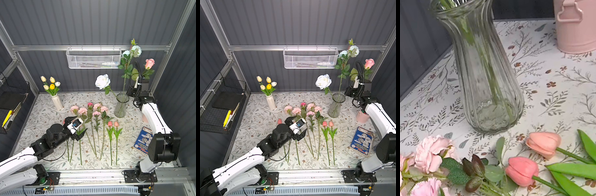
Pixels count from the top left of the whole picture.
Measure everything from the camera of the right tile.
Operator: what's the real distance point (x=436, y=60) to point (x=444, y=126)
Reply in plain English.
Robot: roughly 0.283 meters
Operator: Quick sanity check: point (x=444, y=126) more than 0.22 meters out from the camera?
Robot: Yes.
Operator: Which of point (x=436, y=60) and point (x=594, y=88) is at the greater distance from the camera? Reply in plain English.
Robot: Point (x=436, y=60) is farther.
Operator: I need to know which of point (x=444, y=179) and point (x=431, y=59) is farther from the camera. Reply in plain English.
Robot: Point (x=431, y=59) is deeper.
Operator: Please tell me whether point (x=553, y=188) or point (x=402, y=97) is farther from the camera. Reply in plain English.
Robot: Point (x=402, y=97) is the farther one.
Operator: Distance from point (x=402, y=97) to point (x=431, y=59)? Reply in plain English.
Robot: I'd say 0.152 meters.
